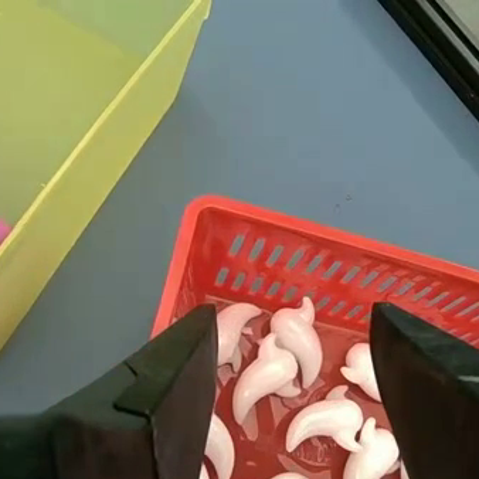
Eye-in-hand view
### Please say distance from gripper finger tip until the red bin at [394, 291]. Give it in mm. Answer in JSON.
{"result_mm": 75}

